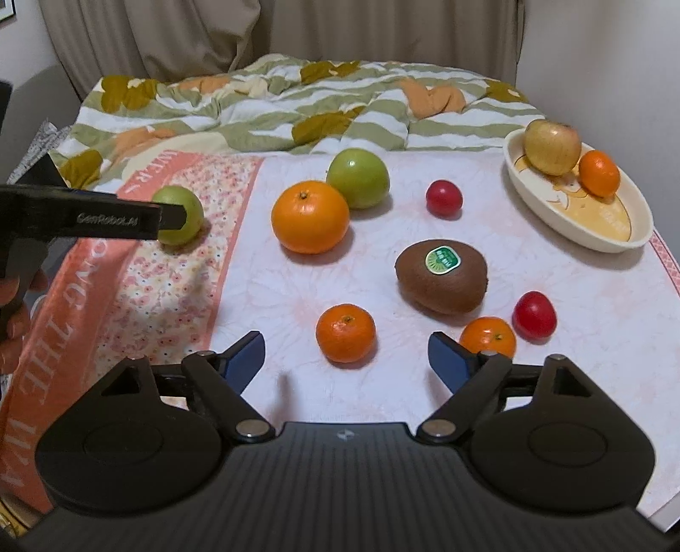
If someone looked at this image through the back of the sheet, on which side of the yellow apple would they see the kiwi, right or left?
right
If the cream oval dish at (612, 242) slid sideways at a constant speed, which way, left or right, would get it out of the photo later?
left
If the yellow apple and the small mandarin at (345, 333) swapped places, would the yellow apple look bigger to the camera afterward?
yes
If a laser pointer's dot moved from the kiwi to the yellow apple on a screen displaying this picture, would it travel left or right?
right
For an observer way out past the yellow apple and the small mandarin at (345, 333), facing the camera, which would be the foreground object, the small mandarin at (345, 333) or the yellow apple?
the yellow apple
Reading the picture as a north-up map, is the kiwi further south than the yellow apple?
yes
